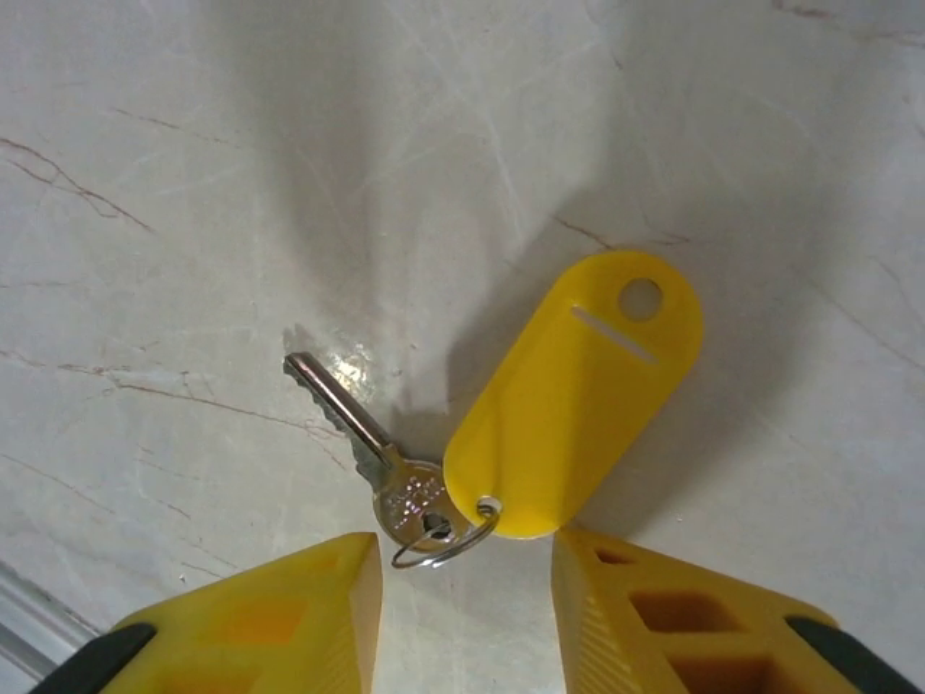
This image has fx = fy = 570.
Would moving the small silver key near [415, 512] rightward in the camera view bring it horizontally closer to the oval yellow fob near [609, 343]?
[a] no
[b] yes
b
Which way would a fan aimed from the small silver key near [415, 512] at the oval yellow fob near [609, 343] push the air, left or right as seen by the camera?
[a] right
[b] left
a
